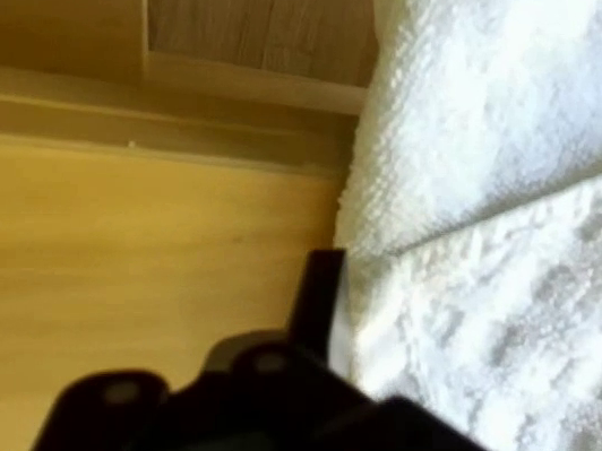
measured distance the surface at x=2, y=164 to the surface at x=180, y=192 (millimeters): 34
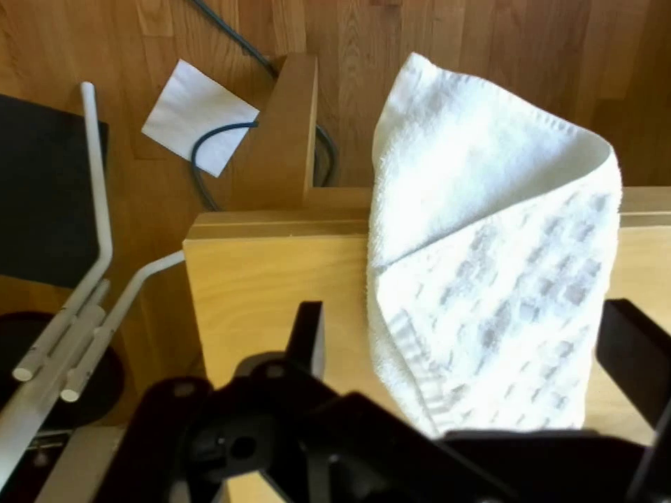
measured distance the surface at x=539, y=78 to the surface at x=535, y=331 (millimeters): 854
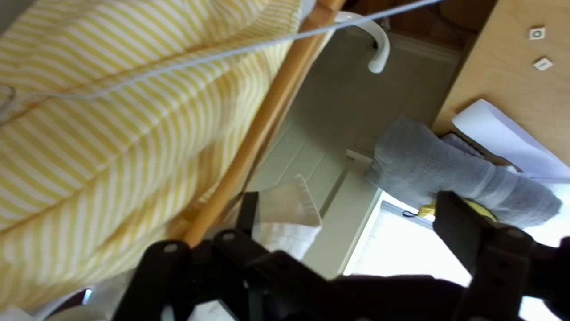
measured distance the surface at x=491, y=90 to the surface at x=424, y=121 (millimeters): 622
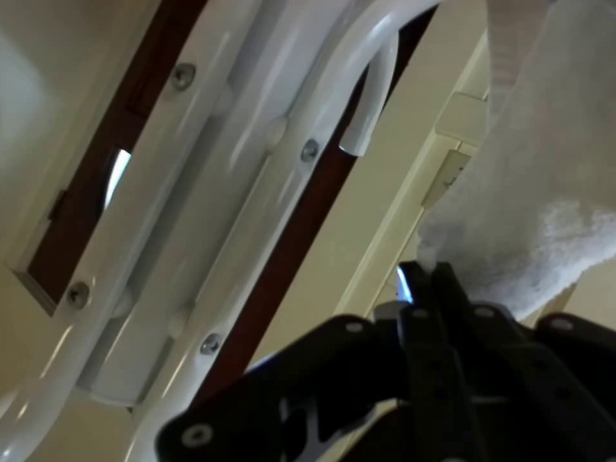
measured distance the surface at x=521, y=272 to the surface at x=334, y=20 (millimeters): 107
